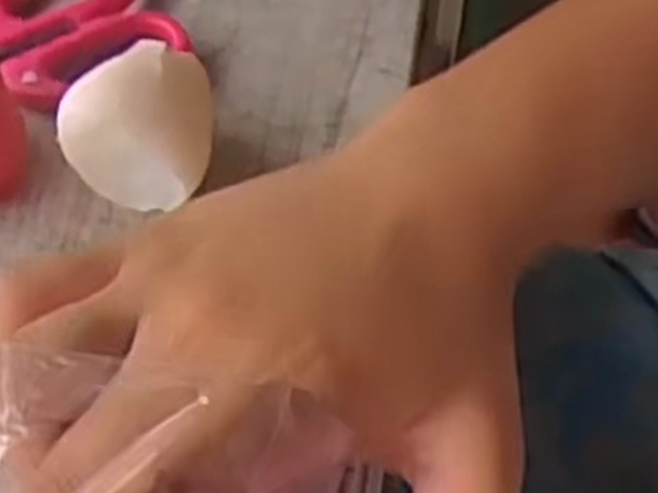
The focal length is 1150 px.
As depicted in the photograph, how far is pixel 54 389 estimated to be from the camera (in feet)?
0.727

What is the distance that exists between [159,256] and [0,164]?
0.073 m

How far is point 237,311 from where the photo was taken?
0.222 metres

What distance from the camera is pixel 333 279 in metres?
0.235

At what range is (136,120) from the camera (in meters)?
0.278

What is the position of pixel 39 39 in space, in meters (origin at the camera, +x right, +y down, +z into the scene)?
(-0.082, -0.059, 0.334)

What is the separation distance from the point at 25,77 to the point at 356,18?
0.101 meters

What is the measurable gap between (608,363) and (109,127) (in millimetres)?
191

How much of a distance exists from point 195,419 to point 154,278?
43mm

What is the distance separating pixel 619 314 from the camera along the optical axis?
39.7cm

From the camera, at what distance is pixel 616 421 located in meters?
0.372

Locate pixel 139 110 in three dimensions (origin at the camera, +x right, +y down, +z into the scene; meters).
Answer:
(-0.045, -0.032, 0.279)

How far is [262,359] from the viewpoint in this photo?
0.216m

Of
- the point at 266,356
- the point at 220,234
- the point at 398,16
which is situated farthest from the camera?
the point at 398,16

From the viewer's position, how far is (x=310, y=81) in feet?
1.101

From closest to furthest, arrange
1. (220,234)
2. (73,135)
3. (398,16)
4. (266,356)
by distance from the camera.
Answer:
(266,356) < (220,234) < (73,135) < (398,16)

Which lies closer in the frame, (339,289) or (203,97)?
(339,289)

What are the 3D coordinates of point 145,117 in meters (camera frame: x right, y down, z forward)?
(-0.044, -0.031, 0.279)

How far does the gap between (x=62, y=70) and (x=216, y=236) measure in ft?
0.366

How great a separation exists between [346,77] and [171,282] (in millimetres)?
127

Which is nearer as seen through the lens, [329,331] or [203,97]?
[329,331]

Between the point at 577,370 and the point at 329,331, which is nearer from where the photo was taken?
the point at 329,331

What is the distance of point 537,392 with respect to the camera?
37.0 cm
